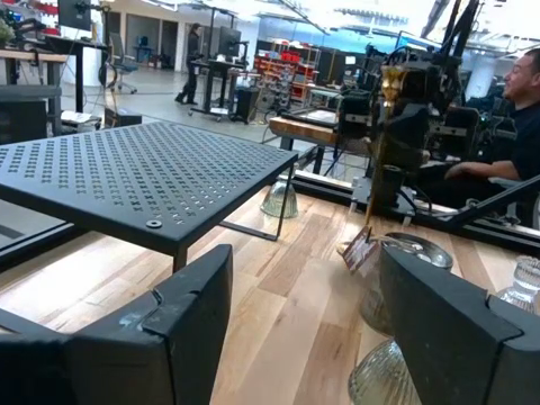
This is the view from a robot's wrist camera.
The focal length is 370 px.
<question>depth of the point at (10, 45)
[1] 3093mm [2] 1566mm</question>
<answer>[1]</answer>
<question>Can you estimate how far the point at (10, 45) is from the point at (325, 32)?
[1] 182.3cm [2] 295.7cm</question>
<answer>[2]</answer>
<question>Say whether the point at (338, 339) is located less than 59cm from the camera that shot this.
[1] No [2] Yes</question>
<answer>[2]</answer>
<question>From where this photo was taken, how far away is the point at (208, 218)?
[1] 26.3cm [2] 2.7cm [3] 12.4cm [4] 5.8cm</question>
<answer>[1]</answer>
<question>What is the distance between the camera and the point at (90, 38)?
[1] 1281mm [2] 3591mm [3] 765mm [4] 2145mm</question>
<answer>[2]</answer>
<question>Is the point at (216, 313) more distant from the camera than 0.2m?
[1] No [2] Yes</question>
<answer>[1]</answer>
